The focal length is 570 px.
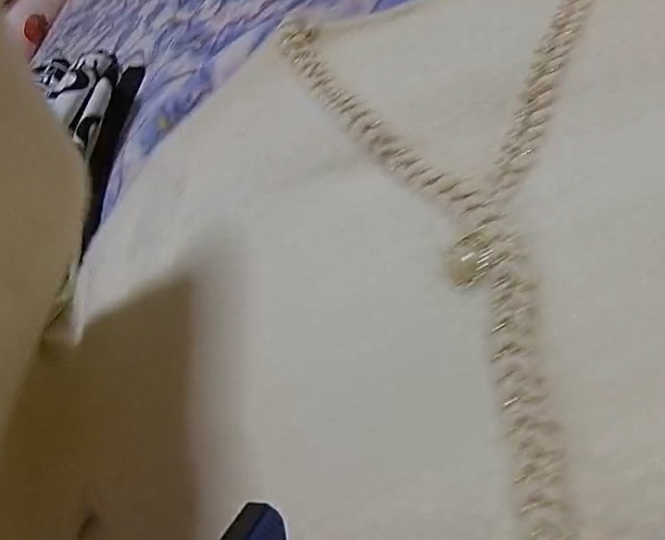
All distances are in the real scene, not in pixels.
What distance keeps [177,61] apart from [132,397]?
31.8 cm

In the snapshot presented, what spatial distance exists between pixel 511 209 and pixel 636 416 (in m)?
0.096

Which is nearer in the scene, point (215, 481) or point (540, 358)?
point (540, 358)

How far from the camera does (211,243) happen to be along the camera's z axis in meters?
0.323

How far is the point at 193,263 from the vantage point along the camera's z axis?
0.325 m

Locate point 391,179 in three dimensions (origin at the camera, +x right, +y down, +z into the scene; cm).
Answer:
(2.6, -4.2, 26.3)

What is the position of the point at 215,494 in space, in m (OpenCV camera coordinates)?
(-0.059, 0.101, 0.250)

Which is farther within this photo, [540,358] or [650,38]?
[650,38]

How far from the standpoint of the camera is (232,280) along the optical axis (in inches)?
11.81

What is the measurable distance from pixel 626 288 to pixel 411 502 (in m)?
0.111

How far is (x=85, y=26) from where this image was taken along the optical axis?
83.9cm

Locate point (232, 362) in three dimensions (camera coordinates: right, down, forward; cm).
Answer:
(-5.1, 4.4, 27.8)

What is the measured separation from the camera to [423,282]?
9.00 inches

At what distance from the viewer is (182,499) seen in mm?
259

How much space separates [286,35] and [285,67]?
0.025m

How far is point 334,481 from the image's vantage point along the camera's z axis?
21.8 centimetres

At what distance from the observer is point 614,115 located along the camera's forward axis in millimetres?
212

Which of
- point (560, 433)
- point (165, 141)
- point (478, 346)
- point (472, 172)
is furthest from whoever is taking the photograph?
point (165, 141)

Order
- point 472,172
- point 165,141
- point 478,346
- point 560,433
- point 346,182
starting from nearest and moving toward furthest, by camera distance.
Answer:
1. point 560,433
2. point 478,346
3. point 472,172
4. point 346,182
5. point 165,141

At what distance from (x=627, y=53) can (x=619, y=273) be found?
0.374ft

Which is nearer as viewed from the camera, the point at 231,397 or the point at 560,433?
the point at 560,433

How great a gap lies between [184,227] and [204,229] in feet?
0.064

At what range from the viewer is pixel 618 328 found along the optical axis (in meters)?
0.175
